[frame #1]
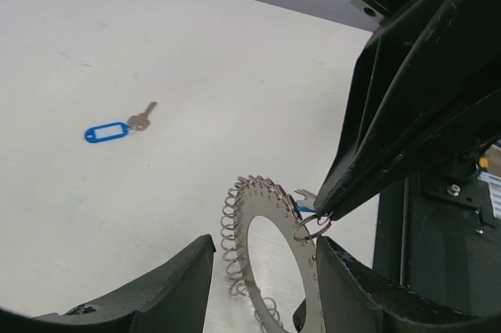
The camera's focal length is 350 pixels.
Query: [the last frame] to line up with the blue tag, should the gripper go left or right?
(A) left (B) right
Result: A
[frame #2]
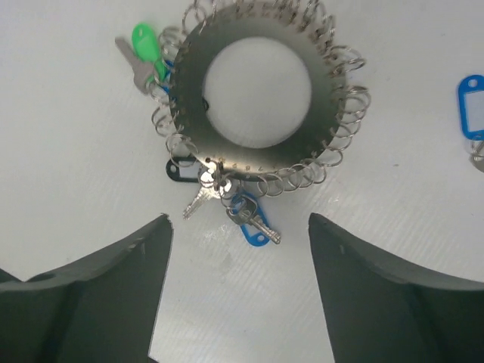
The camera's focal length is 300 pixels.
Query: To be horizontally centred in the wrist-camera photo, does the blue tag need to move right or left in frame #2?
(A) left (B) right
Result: A
